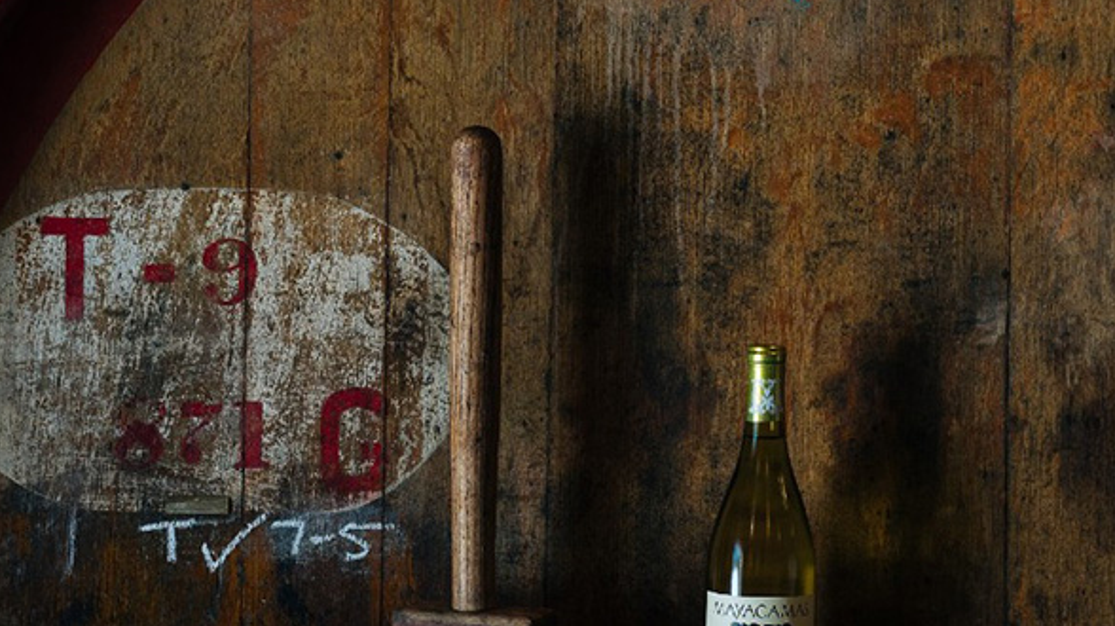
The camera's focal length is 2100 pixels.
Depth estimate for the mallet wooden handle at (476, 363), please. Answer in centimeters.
Seen from the camera, the mallet wooden handle at (476, 363) lies at a depth of 157.1 cm.

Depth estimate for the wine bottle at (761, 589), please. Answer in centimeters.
Seen from the camera, the wine bottle at (761, 589) lies at a depth of 159.7 cm.

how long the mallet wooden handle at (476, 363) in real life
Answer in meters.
Judging from the image, the mallet wooden handle at (476, 363) is about 0.361 m long.

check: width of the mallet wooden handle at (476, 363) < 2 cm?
No.

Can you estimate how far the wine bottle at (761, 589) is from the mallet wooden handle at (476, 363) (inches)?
The actual distance between the mallet wooden handle at (476, 363) and the wine bottle at (761, 589) is close to 10.8 in.

